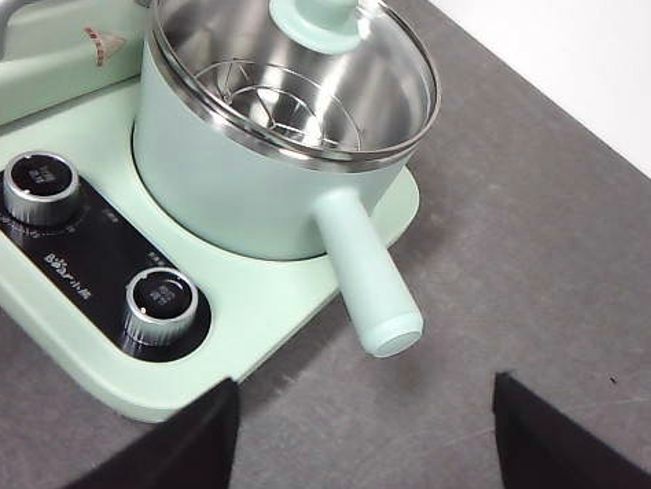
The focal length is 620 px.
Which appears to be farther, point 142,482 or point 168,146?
point 168,146

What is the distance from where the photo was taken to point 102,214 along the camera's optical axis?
338 mm

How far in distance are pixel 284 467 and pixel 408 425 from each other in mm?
87

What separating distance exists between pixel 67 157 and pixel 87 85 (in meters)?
0.050

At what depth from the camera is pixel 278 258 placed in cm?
35.6

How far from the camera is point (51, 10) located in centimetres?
34.9

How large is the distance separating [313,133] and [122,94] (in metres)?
0.122

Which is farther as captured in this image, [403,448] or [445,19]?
[445,19]

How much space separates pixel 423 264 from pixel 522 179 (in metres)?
0.176

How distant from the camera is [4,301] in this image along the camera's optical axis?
0.305m

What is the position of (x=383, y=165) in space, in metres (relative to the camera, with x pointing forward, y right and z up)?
(0.314, 0.030, 0.040)

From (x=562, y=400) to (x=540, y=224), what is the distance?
0.574 feet

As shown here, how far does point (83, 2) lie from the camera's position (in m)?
0.361

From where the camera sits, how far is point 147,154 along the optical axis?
34.7 cm

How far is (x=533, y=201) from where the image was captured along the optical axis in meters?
0.573

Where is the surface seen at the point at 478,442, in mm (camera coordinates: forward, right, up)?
(400, 100, -130)

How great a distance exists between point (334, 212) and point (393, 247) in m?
0.171

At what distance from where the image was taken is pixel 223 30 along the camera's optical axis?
370 mm

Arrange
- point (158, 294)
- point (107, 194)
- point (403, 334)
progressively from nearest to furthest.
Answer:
1. point (403, 334)
2. point (158, 294)
3. point (107, 194)

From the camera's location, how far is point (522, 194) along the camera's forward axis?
573mm

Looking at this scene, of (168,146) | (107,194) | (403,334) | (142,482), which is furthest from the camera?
(107,194)

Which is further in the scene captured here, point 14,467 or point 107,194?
point 107,194

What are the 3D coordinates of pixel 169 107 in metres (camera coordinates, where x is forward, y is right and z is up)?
(0.307, -0.075, 0.066)
